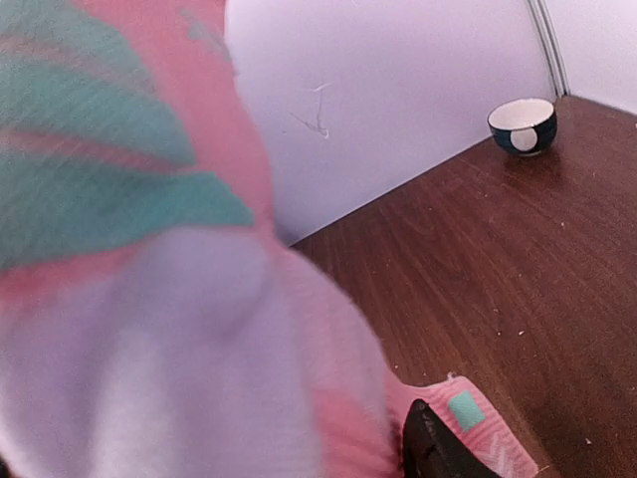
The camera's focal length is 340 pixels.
1. Which has the lower depth value, point (612,303) or point (389,103)?
Point (612,303)
2. What is the depth value of point (308,79)? Roughly is fine. Don't use digits.
Fifty-three centimetres
3. Taking depth into account, what's the distance between point (389,103) and point (530,121)? Roughly is fine. Don't use digits.
Twenty-five centimetres
4. So how far away from us is point (530,121) in this picture? Roughly is fine. Don't use digits.
Forty-two centimetres
